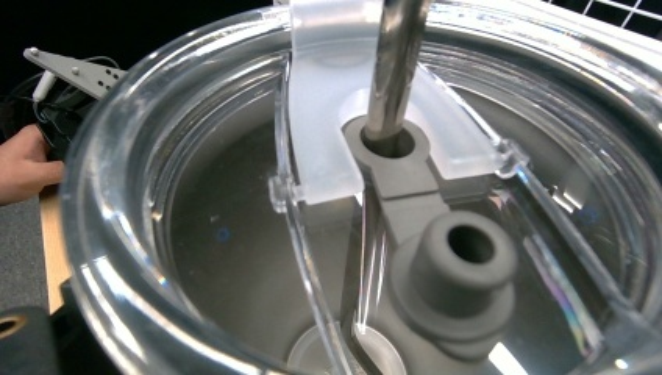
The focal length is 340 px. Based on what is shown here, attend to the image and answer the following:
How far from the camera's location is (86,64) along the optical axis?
0.317 metres

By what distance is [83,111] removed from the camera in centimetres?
33.1

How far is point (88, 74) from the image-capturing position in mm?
316
